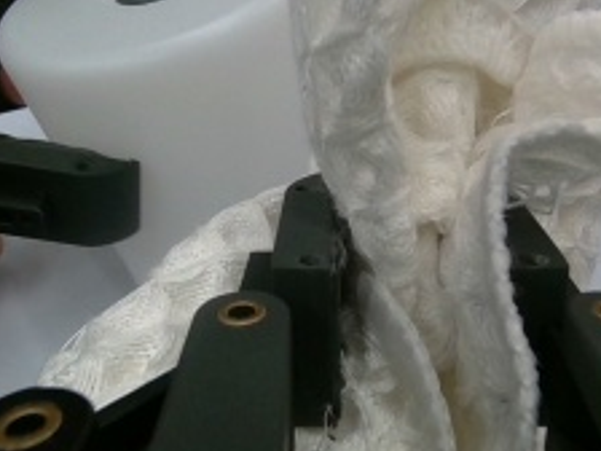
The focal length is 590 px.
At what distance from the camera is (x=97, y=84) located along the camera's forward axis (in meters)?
0.140

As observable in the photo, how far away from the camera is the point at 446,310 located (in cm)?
8.4

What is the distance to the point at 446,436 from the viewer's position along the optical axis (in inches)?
3.11

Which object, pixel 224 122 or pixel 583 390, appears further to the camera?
pixel 224 122

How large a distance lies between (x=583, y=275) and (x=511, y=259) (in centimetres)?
4.2

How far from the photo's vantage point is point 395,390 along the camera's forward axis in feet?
0.278

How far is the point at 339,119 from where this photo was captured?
3.25 inches

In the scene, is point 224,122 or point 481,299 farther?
point 224,122

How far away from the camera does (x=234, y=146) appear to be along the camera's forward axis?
148 mm

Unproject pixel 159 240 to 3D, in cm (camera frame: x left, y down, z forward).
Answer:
(4.0, 0.4, 17.1)

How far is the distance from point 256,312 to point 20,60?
111 millimetres

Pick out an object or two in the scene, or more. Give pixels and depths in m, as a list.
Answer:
- cylinder (170, 41): 0.127 m
- cloth (478, 41): 0.087 m

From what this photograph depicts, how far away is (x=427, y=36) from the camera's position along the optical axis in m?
0.088

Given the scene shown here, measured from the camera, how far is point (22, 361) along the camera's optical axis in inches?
9.28

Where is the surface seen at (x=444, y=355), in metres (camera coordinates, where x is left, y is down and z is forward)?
(-0.021, 0.019, 0.084)

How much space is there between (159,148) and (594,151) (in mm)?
105

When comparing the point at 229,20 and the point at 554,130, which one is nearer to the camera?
the point at 554,130
